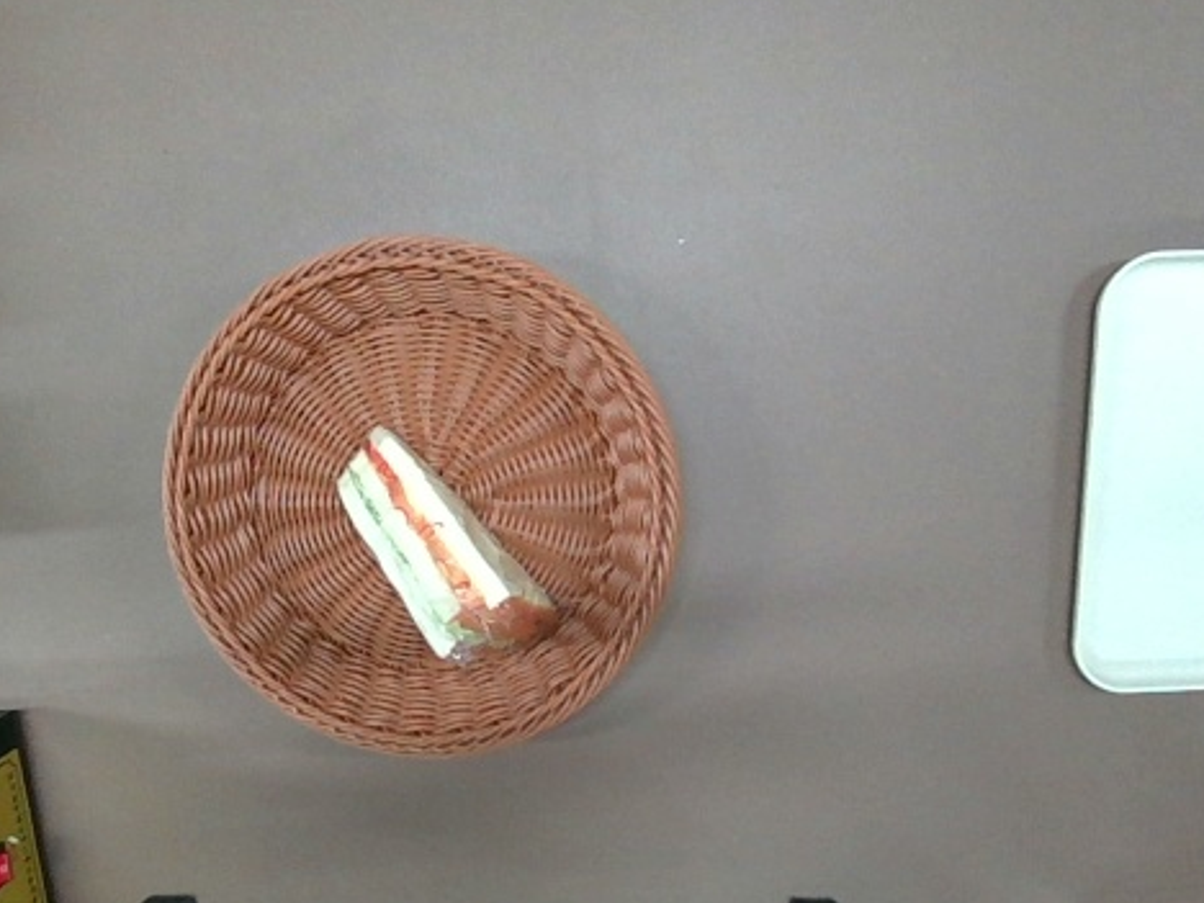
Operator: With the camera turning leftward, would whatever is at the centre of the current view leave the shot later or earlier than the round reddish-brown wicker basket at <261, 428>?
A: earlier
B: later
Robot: A
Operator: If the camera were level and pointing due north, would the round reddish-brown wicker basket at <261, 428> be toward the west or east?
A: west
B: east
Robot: A
